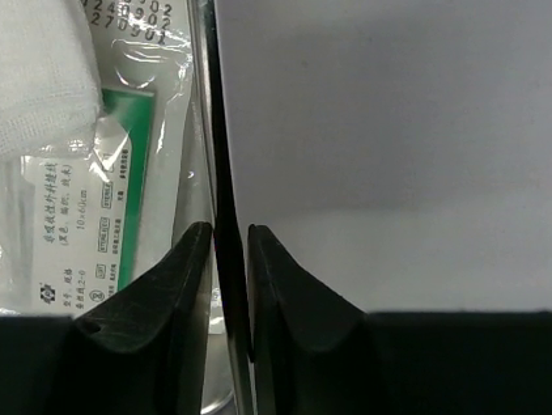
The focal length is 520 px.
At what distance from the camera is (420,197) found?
164 mm

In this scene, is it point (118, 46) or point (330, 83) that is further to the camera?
point (330, 83)

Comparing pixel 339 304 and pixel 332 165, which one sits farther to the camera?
pixel 332 165

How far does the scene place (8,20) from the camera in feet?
0.334

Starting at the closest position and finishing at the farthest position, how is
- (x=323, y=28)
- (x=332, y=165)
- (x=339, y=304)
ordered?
(x=339, y=304)
(x=323, y=28)
(x=332, y=165)

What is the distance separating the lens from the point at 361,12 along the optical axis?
13.2cm

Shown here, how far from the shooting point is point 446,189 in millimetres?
163

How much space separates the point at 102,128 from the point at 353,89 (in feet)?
0.228

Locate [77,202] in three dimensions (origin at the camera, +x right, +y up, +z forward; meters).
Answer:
(-0.056, 0.001, 0.142)

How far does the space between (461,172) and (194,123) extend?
0.269 feet

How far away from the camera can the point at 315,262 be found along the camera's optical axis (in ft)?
0.573

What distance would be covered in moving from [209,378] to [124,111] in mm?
114

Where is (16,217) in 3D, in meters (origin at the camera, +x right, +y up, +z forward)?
(-0.075, -0.003, 0.144)

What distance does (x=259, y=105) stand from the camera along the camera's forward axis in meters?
0.144

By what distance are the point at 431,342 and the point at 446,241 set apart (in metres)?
0.146

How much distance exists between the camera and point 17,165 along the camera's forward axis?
134 mm

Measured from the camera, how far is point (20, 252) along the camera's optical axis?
0.151 metres

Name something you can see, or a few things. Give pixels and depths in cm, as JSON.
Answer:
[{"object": "flat printed packet", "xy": [89, 217], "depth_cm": 14.5}]
